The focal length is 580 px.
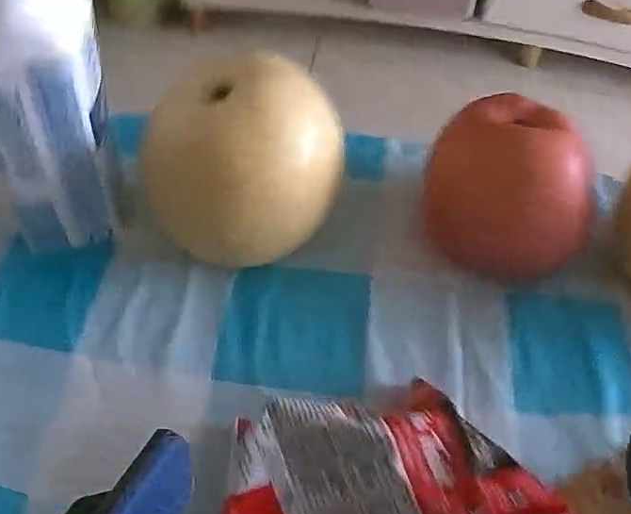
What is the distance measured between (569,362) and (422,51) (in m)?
1.134

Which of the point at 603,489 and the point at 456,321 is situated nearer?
the point at 603,489

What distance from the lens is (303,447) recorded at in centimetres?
15.6

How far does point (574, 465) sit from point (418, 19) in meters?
1.092

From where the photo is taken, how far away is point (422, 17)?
3.617 ft

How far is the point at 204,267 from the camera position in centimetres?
23.6

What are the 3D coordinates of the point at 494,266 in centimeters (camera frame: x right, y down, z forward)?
(7.2, 0.4, 22.6)

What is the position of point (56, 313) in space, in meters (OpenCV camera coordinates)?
(-0.106, 0.022, 0.218)

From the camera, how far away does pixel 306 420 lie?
0.159 m

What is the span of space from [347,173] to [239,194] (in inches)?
3.57

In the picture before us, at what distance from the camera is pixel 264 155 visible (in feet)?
0.636

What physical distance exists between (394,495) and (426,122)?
3.213ft

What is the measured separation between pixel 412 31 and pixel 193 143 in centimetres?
120.9

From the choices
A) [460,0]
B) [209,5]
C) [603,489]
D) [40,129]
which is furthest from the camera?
[209,5]

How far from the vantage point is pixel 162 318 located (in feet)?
0.717

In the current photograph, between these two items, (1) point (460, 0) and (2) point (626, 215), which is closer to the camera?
(2) point (626, 215)

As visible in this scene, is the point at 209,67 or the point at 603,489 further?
the point at 209,67

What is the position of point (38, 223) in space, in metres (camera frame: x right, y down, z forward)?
(-0.118, -0.014, 0.225)

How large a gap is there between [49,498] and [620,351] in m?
0.226

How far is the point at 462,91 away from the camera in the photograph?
112.3 cm

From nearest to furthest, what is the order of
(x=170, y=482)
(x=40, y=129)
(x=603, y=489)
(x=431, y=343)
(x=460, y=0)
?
1. (x=170, y=482)
2. (x=603, y=489)
3. (x=40, y=129)
4. (x=431, y=343)
5. (x=460, y=0)

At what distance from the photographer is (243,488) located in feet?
0.503

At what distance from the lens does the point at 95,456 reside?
18.0 centimetres
